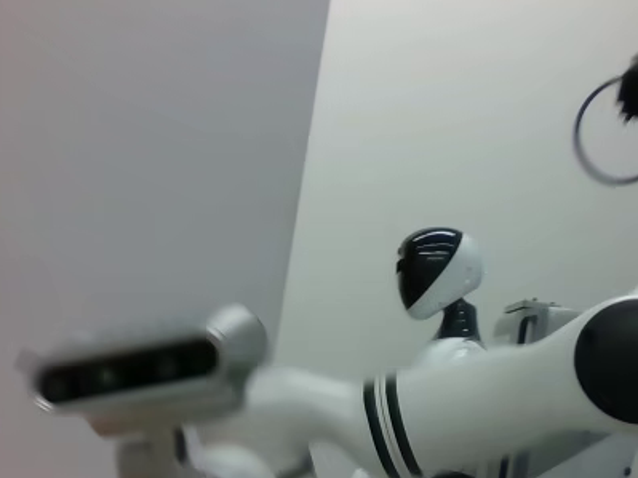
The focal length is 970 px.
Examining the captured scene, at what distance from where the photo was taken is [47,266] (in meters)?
0.85

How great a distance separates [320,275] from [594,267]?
741mm

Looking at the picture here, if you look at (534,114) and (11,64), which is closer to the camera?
(11,64)

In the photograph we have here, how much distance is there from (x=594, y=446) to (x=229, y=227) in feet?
4.53

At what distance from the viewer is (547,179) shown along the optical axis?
8.803 ft

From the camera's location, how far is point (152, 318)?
0.85 metres

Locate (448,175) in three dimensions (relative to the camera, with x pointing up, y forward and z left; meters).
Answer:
(0.173, 2.664, -0.351)

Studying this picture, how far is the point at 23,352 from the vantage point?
0.84 metres

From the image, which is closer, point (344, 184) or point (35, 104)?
point (35, 104)

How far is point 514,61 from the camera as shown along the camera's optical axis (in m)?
2.71

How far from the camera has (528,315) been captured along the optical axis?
207.6 cm

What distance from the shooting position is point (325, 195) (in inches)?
103.94

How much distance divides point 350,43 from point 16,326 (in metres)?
1.97

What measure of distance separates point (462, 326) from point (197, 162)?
1.32 meters

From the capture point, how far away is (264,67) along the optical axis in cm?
88.4

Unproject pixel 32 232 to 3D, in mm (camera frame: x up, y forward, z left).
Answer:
(6, 858, 252)

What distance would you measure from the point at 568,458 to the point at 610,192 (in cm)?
94.2

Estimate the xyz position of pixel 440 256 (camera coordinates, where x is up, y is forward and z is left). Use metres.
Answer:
(-0.038, 2.120, -0.264)

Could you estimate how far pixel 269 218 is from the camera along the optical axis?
2.845 ft

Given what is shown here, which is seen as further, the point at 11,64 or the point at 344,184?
the point at 344,184

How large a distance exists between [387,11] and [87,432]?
2.07 m
